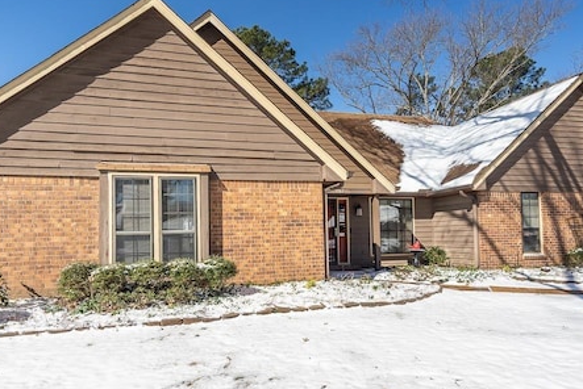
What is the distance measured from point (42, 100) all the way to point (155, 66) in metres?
2.18

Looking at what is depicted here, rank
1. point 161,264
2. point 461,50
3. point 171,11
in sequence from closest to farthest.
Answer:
point 161,264, point 171,11, point 461,50

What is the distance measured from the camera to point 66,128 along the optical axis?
28.5ft

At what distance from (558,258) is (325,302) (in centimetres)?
1008

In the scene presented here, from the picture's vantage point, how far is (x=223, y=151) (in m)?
9.54

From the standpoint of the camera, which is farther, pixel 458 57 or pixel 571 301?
pixel 458 57

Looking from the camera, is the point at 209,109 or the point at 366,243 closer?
the point at 209,109

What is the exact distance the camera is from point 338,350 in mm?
5267

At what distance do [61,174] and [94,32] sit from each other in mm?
2780

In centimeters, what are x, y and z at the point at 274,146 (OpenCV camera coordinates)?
(-37, -103, 991)

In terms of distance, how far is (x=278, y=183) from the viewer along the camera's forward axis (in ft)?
32.5

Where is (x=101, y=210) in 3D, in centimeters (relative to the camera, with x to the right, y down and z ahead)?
(-356, 32, 860)

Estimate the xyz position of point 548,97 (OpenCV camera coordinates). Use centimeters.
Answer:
(856, -321, 1522)

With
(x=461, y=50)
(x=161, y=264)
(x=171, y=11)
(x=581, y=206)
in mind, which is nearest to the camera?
(x=161, y=264)

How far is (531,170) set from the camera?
1419cm

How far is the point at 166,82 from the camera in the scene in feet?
30.7

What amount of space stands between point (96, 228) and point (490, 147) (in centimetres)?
1207

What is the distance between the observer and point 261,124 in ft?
32.3

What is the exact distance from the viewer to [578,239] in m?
14.3

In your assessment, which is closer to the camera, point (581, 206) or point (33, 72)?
point (33, 72)

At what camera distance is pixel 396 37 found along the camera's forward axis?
3444cm

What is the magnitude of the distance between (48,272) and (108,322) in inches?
104

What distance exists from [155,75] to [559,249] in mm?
12894
